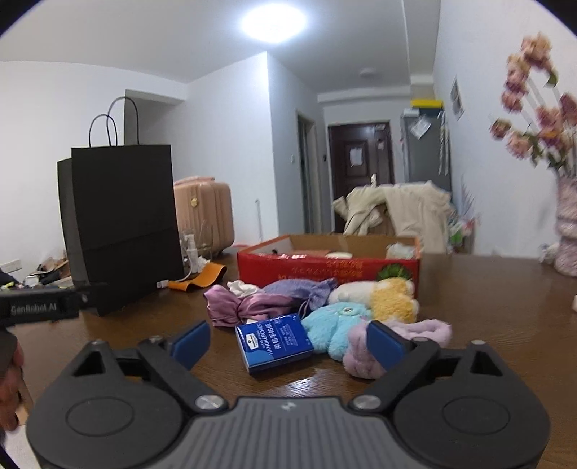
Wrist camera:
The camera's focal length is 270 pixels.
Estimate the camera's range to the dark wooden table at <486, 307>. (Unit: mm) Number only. 346
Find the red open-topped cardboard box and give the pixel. <324, 267>
